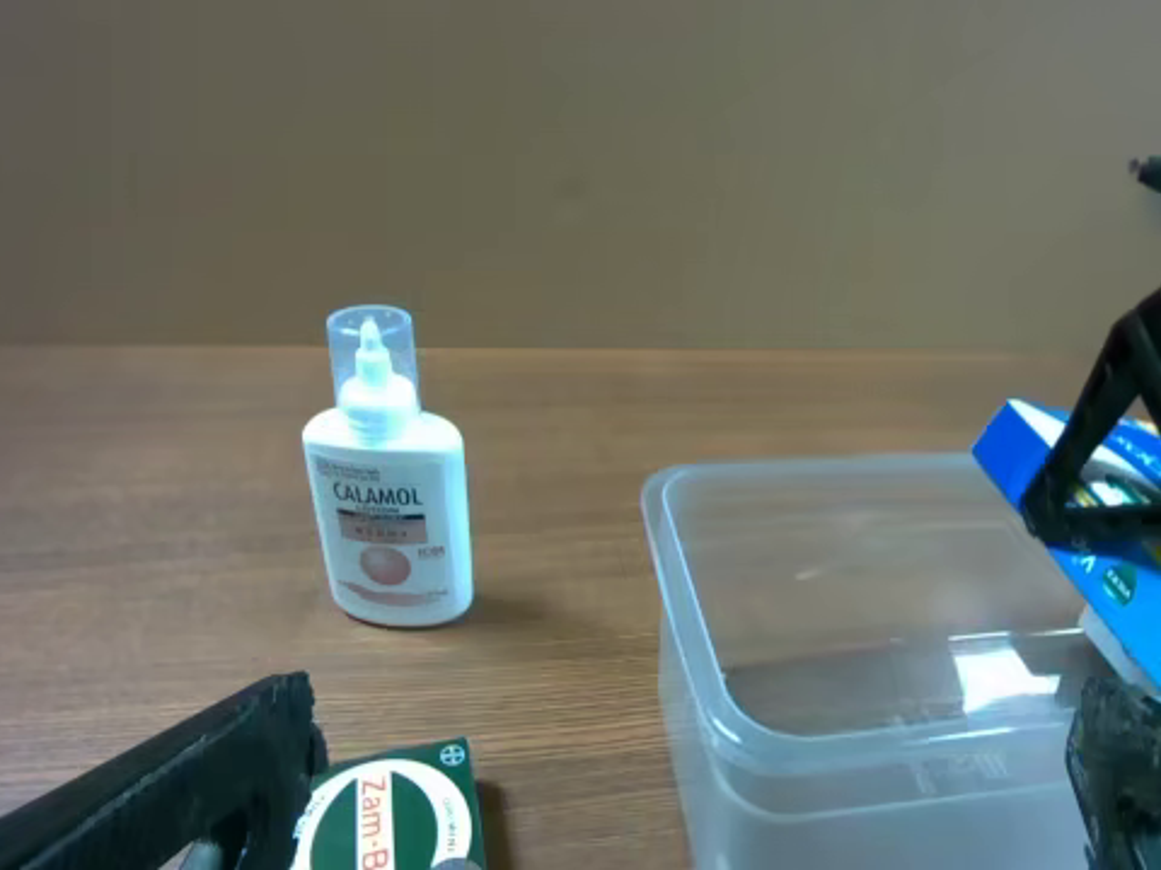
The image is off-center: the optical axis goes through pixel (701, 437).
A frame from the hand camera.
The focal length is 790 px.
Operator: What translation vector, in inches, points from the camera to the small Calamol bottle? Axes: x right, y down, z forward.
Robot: -4.7, 0.2, 11.6
